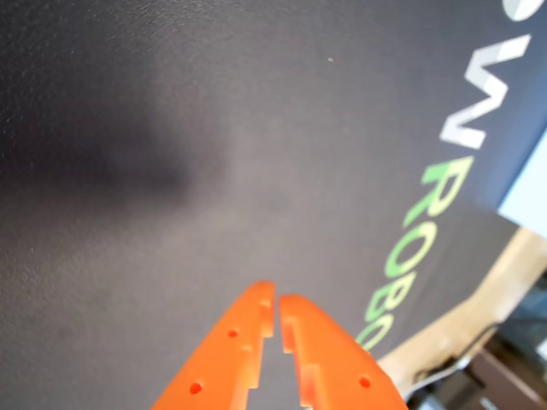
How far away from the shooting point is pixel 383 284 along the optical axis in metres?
0.47

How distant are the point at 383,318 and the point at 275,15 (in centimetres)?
65.4

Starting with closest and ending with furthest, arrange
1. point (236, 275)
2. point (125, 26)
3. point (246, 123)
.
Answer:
1. point (125, 26)
2. point (246, 123)
3. point (236, 275)

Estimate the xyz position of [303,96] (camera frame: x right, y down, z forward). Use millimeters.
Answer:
(36, -106, 206)

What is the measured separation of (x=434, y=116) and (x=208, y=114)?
330 millimetres

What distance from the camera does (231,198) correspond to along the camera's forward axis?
0.21 m

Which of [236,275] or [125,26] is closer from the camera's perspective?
[125,26]

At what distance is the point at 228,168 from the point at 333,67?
0.475ft

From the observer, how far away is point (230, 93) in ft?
0.57

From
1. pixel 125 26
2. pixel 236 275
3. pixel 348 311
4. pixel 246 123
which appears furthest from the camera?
pixel 348 311

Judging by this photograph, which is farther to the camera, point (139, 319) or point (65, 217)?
point (139, 319)

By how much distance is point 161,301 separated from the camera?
0.23 metres

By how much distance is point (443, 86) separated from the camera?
29.1cm

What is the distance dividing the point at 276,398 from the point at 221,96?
24.70 inches

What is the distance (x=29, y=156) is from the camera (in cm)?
13.6

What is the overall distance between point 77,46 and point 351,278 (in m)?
0.45

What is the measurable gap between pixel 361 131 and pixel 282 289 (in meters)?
0.24

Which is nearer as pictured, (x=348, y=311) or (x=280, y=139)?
(x=280, y=139)

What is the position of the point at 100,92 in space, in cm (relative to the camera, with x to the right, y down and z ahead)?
(-11.1, -7.5, 13.9)

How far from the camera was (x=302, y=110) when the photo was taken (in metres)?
0.21

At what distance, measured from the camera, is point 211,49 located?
0.16 meters

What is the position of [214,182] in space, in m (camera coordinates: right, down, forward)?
(-0.051, -0.021, 0.200)

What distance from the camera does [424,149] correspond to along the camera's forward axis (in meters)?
0.33
